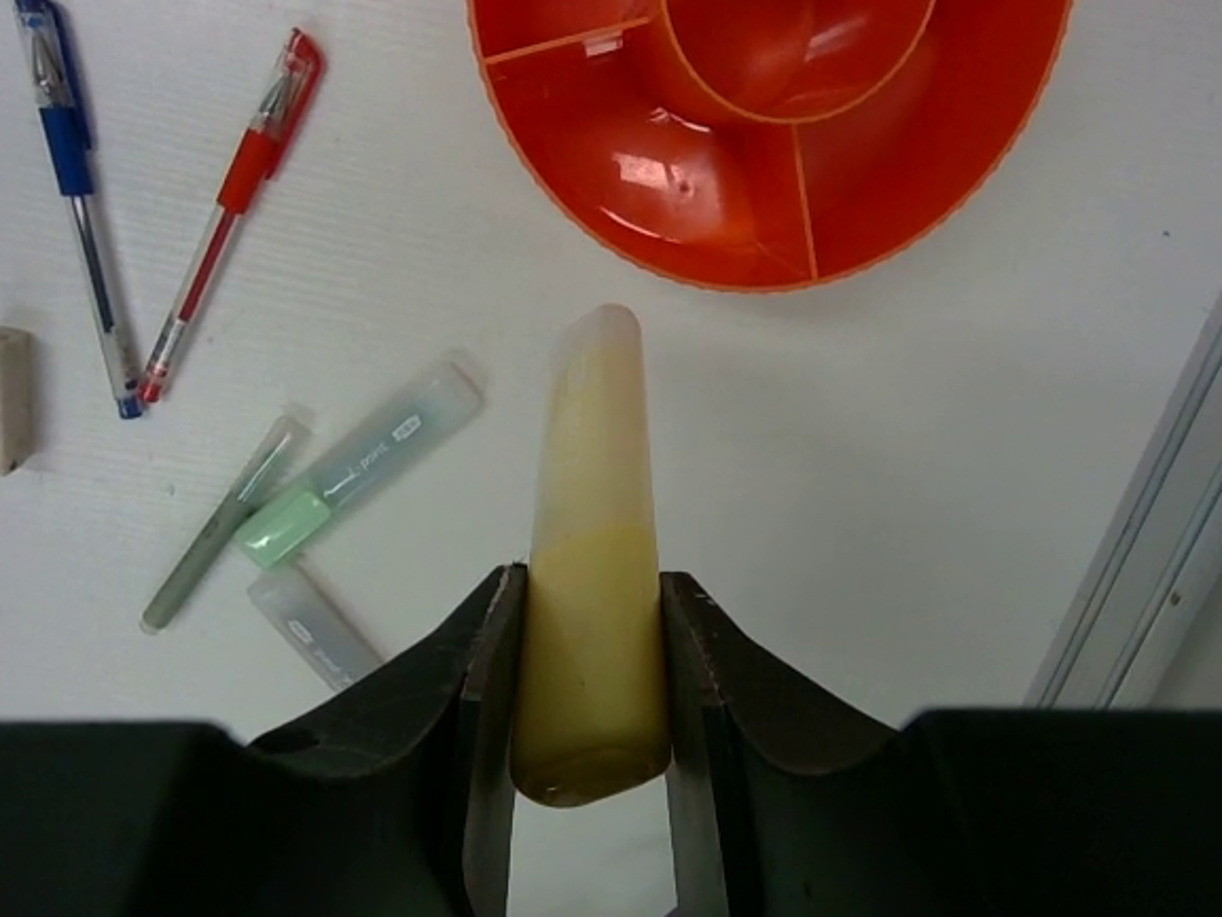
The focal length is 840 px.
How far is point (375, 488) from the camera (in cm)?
34.7
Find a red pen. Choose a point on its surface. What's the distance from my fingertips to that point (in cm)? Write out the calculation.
Where the fingertips would meet: at (590, 581), depth: about 14.9 cm
Red pen: at (265, 140), depth: about 28.7 cm
Ahead = object depth - fingertip depth = 28.7 - 14.9 = 13.8 cm
Right of the fingertips: about -11.2 cm
Down from the fingertips: about -13.3 cm
Distance = sqrt(ahead^2 + right^2 + down^2) = sqrt(13.8^2 + (-11.2)^2 + (-13.3)^2) = 22.2 cm
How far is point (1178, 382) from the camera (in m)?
0.346
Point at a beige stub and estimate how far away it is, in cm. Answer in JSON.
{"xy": [1, 350], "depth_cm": 30.2}
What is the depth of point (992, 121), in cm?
22.7
